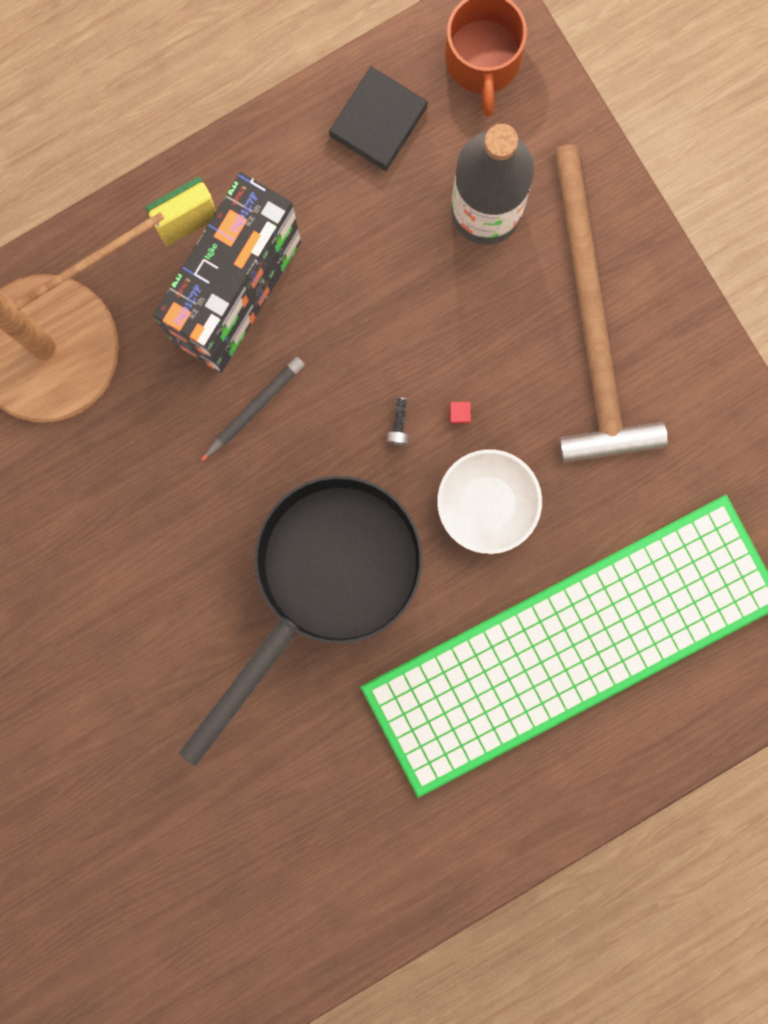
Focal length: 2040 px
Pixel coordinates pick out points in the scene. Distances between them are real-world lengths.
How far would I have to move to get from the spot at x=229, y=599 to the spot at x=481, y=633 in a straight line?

Going straight from the spot at x=229, y=599 to the spot at x=481, y=633 covers 0.27 m.

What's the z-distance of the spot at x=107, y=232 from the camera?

Seen from the camera, the spot at x=107, y=232 lies at a depth of 2.18 m.

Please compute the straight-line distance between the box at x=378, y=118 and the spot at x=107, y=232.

As the crow flies, the box at x=378, y=118 to the spot at x=107, y=232 is 0.31 m.

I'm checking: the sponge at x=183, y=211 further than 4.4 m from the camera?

nope

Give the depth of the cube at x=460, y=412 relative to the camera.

The distance between the camera and the cube at x=460, y=412 comes out to 2.15 m.

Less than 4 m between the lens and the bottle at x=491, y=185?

yep

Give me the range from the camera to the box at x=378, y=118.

The range from the camera to the box at x=378, y=118 is 2.16 m.

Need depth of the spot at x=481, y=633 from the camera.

The spot at x=481, y=633 sits 2.14 m from the camera.

